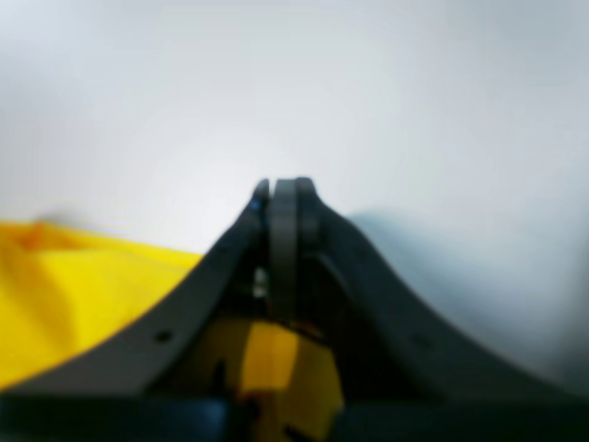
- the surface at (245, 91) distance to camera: 16.2cm
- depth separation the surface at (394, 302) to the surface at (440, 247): 6.7cm
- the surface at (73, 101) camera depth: 19.1cm
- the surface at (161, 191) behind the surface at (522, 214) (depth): 4.2cm
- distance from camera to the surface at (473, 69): 13.7cm
